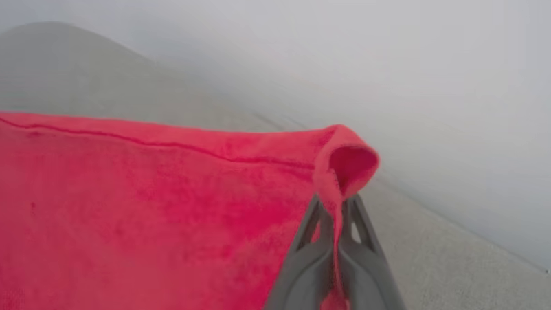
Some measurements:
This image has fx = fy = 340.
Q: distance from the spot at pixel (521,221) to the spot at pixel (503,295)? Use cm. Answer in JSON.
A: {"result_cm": 20.7}
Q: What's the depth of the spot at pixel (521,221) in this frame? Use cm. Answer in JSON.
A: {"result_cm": 43.3}
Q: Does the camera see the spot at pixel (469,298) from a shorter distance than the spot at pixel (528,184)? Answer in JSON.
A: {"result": true}
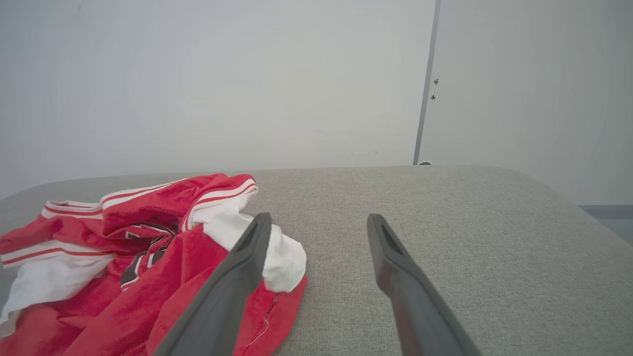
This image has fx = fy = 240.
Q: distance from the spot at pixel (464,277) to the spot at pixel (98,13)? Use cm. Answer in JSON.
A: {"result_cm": 81.5}
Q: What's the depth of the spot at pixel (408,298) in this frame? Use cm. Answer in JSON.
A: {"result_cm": 7.0}
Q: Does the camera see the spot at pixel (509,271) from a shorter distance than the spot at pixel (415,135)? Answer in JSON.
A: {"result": true}
